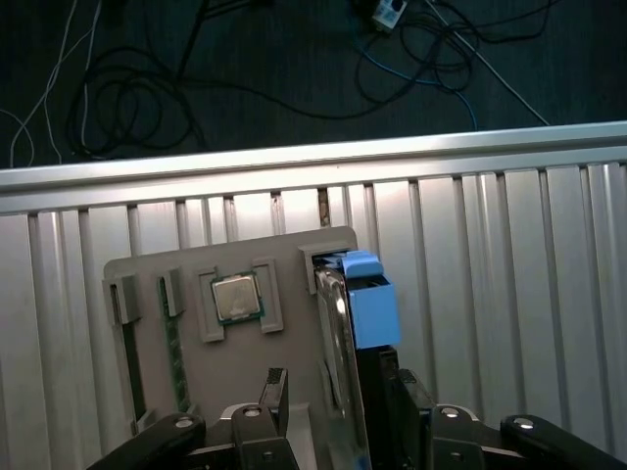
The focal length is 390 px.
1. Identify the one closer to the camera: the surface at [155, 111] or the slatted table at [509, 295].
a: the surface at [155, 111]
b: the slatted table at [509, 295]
b
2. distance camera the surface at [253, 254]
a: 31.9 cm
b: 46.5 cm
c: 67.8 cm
a
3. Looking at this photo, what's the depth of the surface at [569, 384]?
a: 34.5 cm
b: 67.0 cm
a
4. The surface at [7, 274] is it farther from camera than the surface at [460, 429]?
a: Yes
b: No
a
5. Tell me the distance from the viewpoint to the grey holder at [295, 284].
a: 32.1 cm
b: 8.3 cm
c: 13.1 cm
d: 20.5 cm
a
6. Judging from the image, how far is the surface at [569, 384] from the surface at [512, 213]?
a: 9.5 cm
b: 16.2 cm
b
